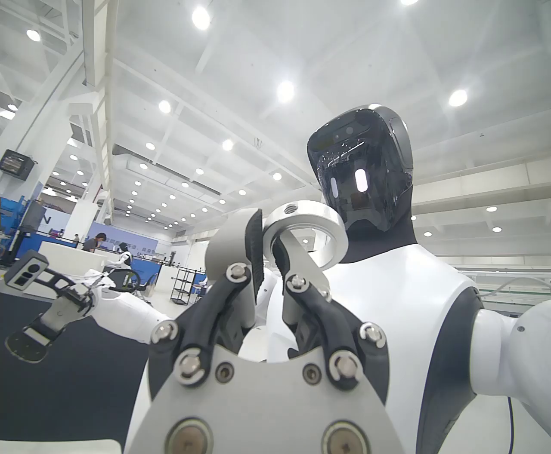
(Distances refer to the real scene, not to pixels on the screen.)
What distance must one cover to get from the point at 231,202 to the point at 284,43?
522.4 cm

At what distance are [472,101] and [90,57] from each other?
7.044m

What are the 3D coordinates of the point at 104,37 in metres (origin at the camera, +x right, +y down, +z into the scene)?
(-3.260, -3.819, 3.638)

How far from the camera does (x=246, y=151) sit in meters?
5.473

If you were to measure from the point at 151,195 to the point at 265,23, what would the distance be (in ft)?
20.745

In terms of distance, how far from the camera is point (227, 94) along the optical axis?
432.4cm

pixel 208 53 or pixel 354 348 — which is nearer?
pixel 354 348

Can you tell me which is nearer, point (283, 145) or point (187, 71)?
point (187, 71)

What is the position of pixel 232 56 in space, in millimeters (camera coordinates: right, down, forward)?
(-677, -3234, 3671)

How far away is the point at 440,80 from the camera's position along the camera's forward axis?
9.914ft

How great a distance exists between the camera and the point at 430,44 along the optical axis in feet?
8.816

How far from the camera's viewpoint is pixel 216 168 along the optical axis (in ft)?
20.872

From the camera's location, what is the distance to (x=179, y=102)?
468.2 centimetres

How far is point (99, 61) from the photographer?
3.865m

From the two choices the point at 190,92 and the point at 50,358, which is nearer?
the point at 50,358

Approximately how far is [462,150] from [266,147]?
4122 millimetres

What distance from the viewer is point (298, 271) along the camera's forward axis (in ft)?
0.329
